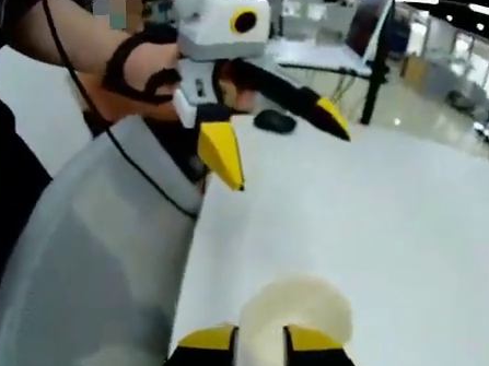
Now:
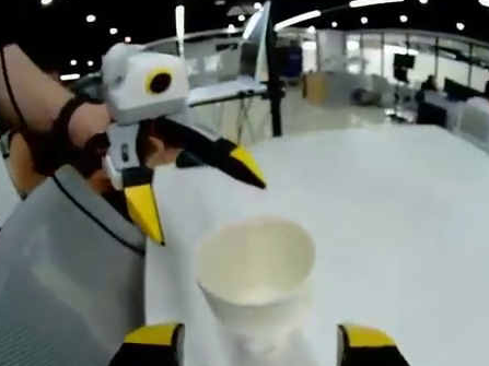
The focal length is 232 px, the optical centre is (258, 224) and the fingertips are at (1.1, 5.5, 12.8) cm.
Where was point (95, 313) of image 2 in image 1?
[137, 272]
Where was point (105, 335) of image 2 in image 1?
[141, 296]
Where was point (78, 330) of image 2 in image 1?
[118, 290]
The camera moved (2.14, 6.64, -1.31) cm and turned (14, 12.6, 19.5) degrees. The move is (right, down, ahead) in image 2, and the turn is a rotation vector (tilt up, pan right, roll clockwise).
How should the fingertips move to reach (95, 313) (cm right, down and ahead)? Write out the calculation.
Match in image 1: (137, 272)
Lens distortion: significant, but it mostly cancels in the depth
Corrected for the turn = (137, 272) rotated by (-14, -12.6, -19.5) degrees = (85, 409)
Parallax in y = 409 − 313 = 96 px
Pixels from centre = 409 − 224 = 185 px
Depth = (focal length × move down − pixels from centre × move ahead) ÷ parallax = (232 × 6.64 − 185 × (-1.31)) ÷ 96 = (1540.48 − (-242.35)) ÷ 96 = 1782.83 ÷ 96 = 18.6 cm
Right of the camera ≈ -17.1 cm
Down from the camera ≈ 9.4 cm
From the fingertips = (right, down, depth) − fingertips = (-17.1, 9.4, 18.6) − (1.1, 5.5, 12.8) = (-18.2, 3.9, 5.8) cm
Is that point where the fingertips would close? no
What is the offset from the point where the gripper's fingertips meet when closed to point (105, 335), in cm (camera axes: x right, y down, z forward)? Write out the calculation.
Match in image 1: (141, 296)
Lens distortion: too large to triangulate
Depth by eye ≈ 18.4 cm
Right of the camera ≈ -16.1 cm
Down from the camera ≈ 11.8 cm
From the fingertips = (right, down, depth) − fingertips = (-16.1, 11.8, 18.4) − (1.1, 5.5, 12.8) = (-17.2, 6.3, 5.6) cm
Is that point where the fingertips would close? no
